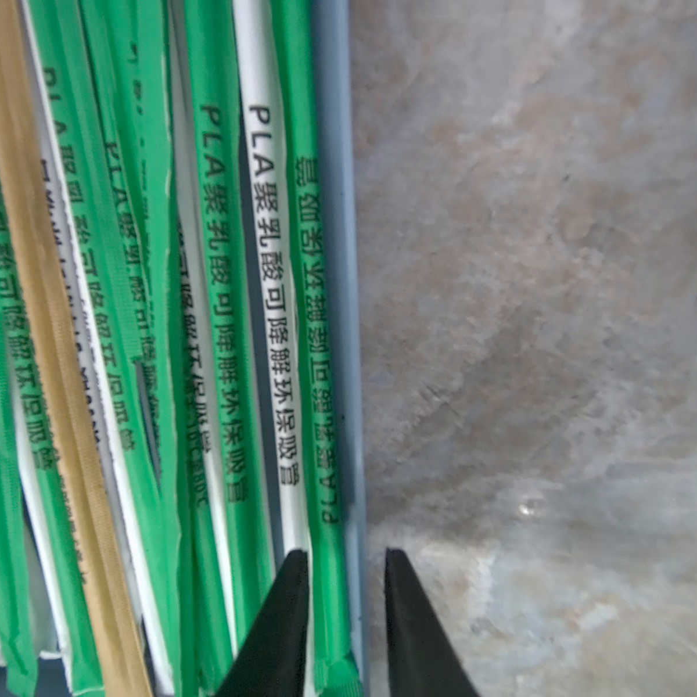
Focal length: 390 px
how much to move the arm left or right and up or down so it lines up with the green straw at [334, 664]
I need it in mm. 9 left / 44 down
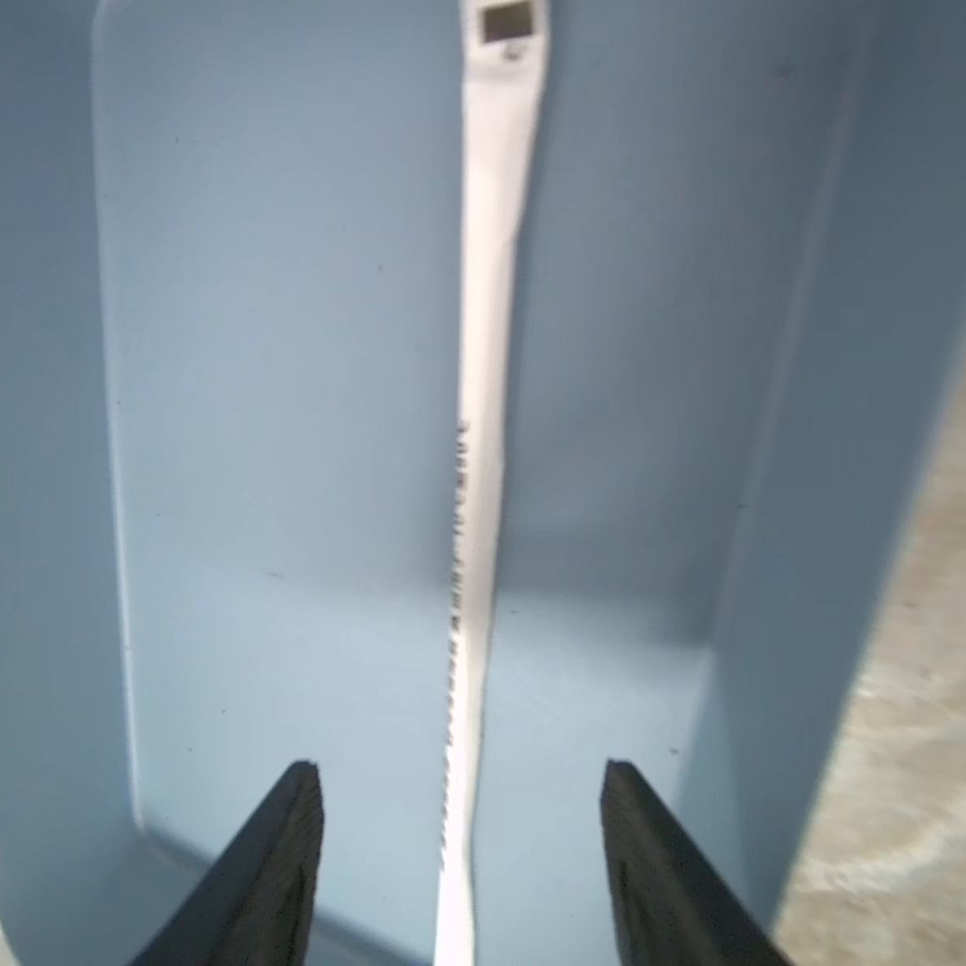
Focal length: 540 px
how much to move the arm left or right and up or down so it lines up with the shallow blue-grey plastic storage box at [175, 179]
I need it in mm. 74 left / 91 up
